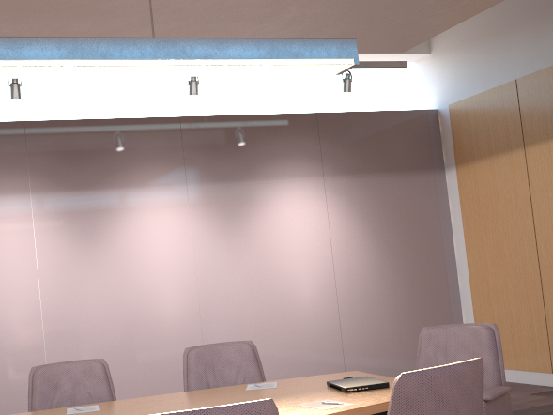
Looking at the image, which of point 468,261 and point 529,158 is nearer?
point 529,158

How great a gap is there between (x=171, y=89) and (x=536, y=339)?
14.7 feet

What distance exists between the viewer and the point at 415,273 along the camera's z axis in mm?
9333

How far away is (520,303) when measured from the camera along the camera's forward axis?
868cm

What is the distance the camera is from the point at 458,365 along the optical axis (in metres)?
3.19

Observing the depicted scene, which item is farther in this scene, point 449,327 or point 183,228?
point 183,228

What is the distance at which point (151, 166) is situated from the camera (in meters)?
8.17

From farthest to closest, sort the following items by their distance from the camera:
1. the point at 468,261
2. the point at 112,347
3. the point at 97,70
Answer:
the point at 468,261 > the point at 112,347 > the point at 97,70

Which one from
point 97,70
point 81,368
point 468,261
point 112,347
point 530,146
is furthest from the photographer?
point 468,261

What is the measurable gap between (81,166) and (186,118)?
3.94 ft

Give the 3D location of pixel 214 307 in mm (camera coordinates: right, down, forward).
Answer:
(-619, 1000, 8276)

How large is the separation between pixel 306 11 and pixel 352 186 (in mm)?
3642

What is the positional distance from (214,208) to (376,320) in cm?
218

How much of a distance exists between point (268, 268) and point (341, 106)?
2.18 metres

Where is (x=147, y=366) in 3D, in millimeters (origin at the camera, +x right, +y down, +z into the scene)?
(-1239, 1536, 7914)

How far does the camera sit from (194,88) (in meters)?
7.07

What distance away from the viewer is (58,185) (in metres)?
7.76

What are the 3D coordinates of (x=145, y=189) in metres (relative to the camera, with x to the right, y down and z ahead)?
(-1.28, -0.18, 8.12)

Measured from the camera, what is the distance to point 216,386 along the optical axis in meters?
5.21

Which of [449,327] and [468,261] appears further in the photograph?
[468,261]

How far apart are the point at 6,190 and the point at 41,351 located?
5.03 ft

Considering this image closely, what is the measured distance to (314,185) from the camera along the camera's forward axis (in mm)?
8926

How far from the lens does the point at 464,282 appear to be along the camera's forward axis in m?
9.47
